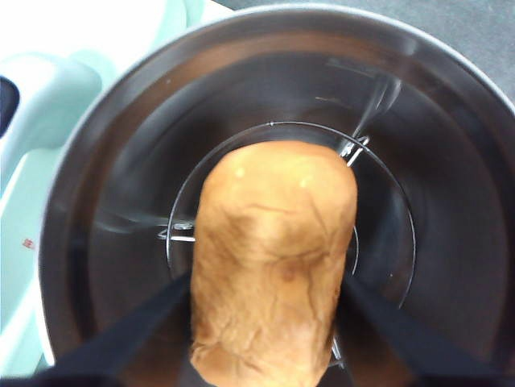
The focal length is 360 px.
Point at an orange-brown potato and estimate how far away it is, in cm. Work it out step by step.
Position in the image: (274, 258)
Endpoints: (193, 259), (344, 270)
Apparent size = √((344 - 193)² + (270 - 259)²) = 151 px
Actual size ≈ 4.1 cm
Distance = focal length · actual size / apparent size = 360 · 4.1 / 151 = 9.8 cm
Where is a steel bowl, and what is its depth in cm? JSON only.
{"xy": [121, 161], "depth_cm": 11.4}
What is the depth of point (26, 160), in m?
0.15
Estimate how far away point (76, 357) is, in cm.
7.3
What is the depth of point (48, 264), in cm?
10.4
